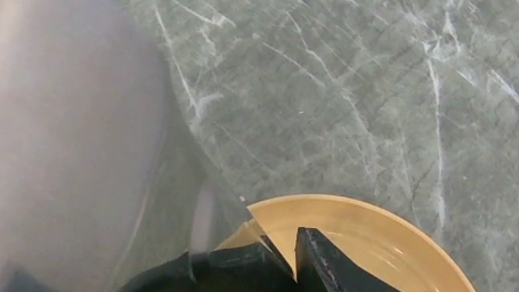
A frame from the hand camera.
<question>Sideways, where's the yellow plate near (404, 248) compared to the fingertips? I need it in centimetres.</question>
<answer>right by 10.0 cm</answer>
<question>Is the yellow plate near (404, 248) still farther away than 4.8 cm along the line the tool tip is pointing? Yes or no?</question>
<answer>yes</answer>
